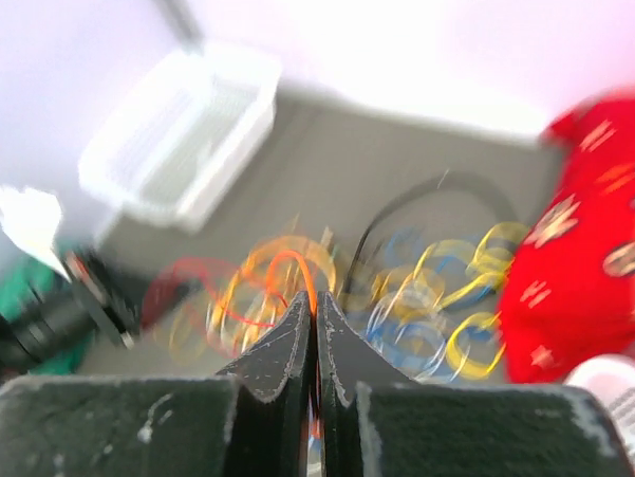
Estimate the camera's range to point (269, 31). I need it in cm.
80.6 cm
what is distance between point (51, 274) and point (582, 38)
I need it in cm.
85.8 cm
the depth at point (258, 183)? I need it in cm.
79.4 cm
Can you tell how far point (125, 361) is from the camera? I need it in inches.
26.7 in
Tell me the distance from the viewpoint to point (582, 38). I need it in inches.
21.4 in
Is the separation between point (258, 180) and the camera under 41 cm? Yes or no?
no
